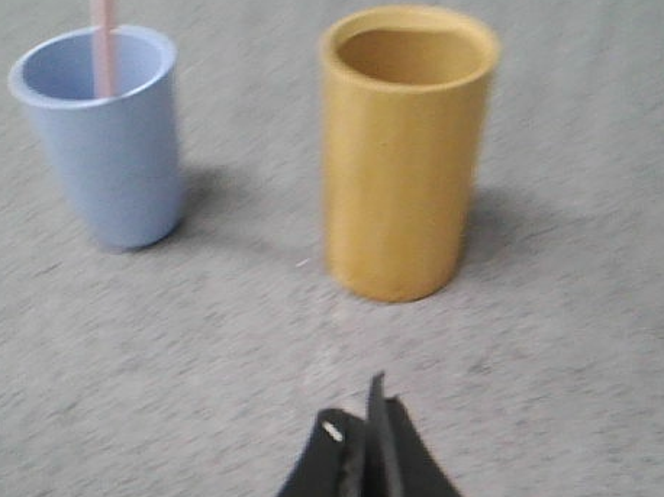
Q: What is the depth separation between point x=167, y=467 and point x=38, y=352, the farther of the two? A rough figure will do.
A: 5 cm
Q: What is the depth separation between point x=345, y=165 and point x=619, y=187, the farther of the two? A rough figure will do.
A: 12 cm
Q: What is the depth separation between point x=577, y=361 and point x=547, y=67, the farther of the two? A rough figure will do.
A: 21 cm
